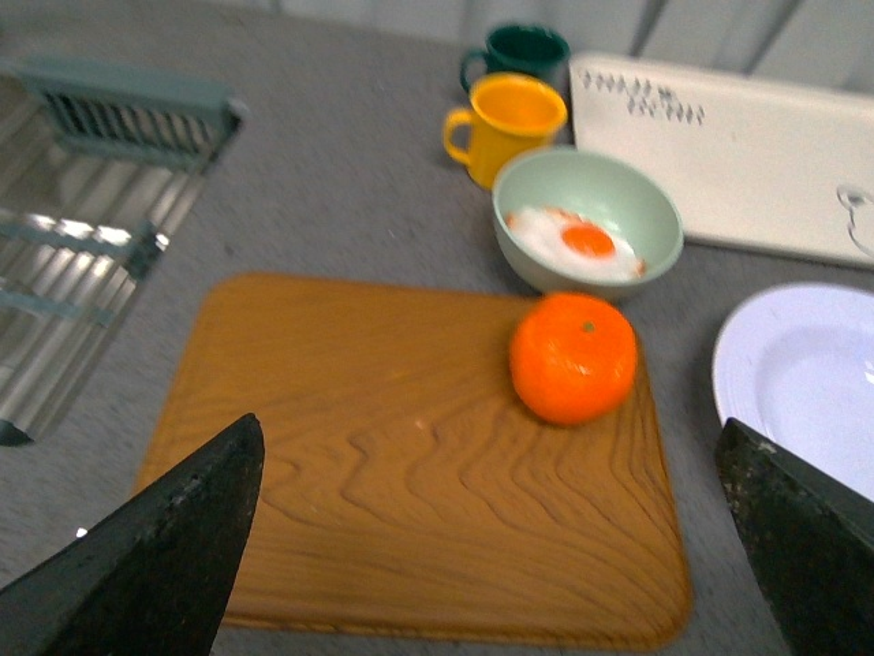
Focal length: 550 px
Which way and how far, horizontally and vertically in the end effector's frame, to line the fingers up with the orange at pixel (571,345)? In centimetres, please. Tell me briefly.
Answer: The gripper should go 6.4 centimetres right and 8.5 centimetres down.
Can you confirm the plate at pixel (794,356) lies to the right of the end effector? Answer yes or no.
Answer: Yes.
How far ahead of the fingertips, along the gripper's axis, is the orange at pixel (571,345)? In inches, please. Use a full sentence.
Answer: Along the gripper's pointing direction, the orange at pixel (571,345) lies ahead of the fingertips by 6.9 inches.
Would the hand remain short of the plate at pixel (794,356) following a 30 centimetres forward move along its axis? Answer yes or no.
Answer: No.
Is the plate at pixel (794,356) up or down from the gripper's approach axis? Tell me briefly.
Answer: Go down.
